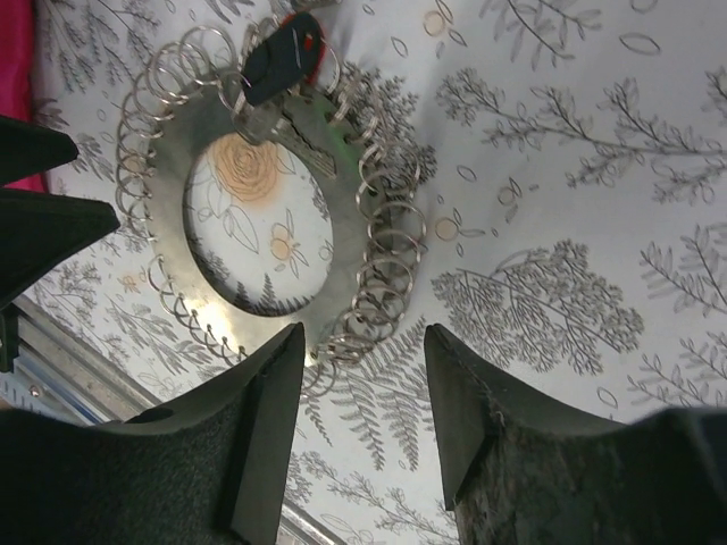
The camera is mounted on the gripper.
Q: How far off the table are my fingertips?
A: 0.04m
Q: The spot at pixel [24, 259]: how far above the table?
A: 0.07m
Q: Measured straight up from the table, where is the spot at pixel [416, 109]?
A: 0.00m
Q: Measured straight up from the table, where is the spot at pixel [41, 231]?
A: 0.07m
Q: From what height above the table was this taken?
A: 0.17m
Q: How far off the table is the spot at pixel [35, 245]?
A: 0.07m
